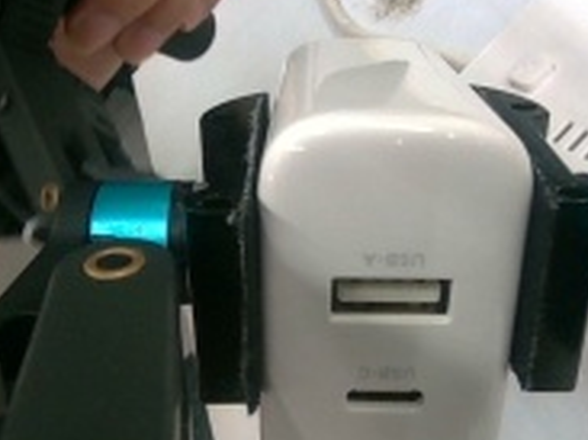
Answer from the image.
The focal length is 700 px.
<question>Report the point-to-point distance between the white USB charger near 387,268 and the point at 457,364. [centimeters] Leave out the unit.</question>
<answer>1.7</answer>
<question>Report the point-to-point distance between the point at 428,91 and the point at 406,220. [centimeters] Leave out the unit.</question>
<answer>1.8</answer>
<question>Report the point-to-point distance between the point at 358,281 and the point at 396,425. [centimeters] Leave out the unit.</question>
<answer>2.2</answer>
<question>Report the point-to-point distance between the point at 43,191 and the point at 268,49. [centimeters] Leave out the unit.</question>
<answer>27.0</answer>
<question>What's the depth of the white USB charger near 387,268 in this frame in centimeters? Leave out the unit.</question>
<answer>8.7</answer>
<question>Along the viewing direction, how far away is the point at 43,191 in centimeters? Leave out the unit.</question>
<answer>15.6</answer>
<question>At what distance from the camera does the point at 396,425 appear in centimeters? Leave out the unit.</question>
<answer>9.7</answer>
